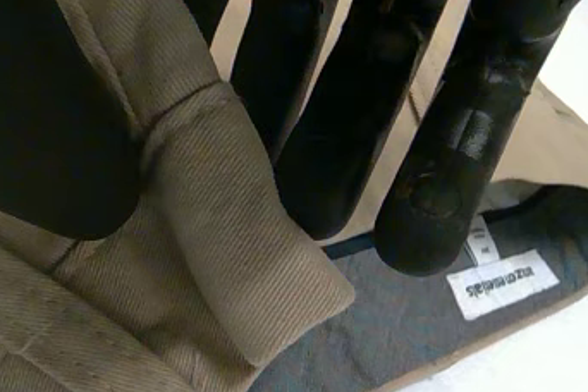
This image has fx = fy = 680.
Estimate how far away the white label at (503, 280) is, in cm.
25.7
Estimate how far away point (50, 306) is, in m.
0.111
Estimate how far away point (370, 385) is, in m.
0.197
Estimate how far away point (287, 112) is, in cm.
14.3
